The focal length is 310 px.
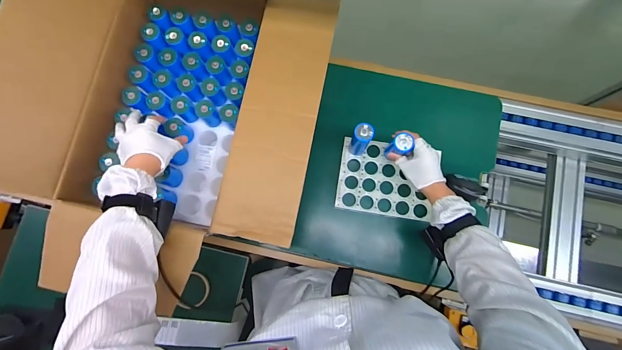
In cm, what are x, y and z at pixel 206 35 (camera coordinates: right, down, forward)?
(-22.3, -29.9, 66.4)

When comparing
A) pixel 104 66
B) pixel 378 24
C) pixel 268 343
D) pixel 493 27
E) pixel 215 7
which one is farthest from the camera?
pixel 378 24

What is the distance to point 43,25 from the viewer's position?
0.54 meters

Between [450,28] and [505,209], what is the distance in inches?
51.21

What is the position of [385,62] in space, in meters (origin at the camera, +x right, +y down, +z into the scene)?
(0.567, -0.862, 2.379)

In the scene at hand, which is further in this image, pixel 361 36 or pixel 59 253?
pixel 361 36

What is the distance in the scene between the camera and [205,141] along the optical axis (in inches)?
27.44

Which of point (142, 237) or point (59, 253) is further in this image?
point (59, 253)

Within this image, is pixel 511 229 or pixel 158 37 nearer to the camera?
pixel 158 37

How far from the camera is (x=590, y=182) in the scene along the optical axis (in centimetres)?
122.8

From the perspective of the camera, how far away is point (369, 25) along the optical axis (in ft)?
7.54

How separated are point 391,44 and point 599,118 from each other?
165.7 centimetres

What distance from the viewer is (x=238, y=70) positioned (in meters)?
0.64

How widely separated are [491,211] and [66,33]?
144.6 cm

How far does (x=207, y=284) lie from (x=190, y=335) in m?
0.12

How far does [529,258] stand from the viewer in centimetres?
110.6

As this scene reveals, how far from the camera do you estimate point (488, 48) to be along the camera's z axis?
5.968ft

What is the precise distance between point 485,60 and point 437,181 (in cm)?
162.0

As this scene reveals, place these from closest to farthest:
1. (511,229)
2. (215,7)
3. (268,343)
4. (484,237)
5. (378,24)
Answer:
(268,343) → (484,237) → (215,7) → (511,229) → (378,24)

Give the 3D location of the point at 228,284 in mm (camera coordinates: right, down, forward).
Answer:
(-215, 287, 814)

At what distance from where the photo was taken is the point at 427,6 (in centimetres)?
206.5

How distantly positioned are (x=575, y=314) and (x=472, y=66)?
1.62 meters

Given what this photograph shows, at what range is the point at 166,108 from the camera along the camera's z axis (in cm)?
64.9
